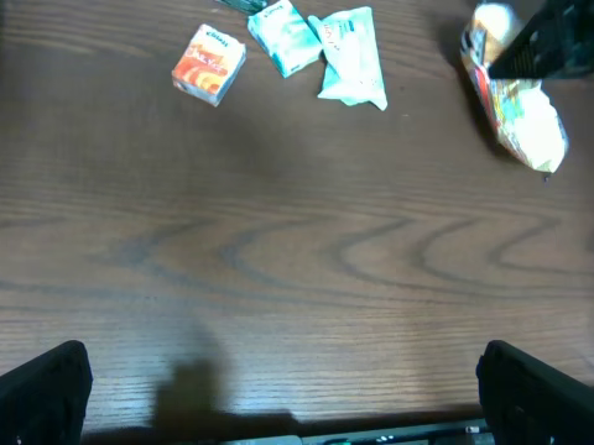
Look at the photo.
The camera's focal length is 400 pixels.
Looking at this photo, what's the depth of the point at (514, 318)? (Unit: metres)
0.462 m
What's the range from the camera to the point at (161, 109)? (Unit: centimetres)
42.0 cm
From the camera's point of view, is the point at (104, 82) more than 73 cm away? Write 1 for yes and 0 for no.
0
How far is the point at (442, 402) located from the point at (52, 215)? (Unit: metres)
0.435 m
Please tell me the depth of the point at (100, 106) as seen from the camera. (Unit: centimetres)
40.6 cm
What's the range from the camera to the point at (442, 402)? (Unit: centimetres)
42.3 cm
